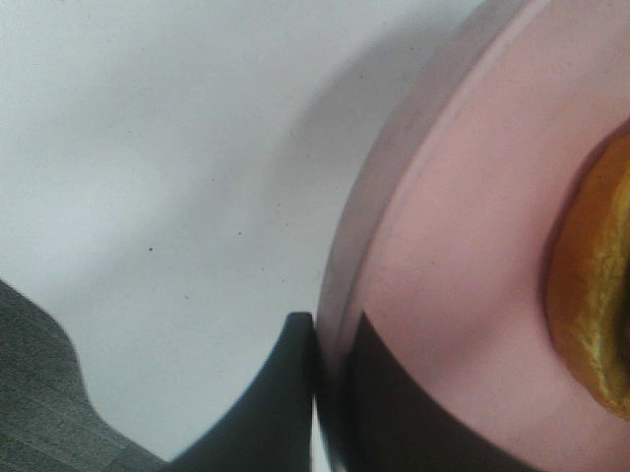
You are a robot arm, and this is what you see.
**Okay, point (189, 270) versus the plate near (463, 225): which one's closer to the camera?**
the plate near (463, 225)

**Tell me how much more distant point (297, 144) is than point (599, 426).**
roughly 0.057 m

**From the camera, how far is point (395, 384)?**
roughly 0.085 m

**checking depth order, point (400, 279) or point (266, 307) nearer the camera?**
point (400, 279)

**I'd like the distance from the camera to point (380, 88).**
roughly 0.227 m

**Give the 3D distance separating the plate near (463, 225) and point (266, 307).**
roughly 0.131 m

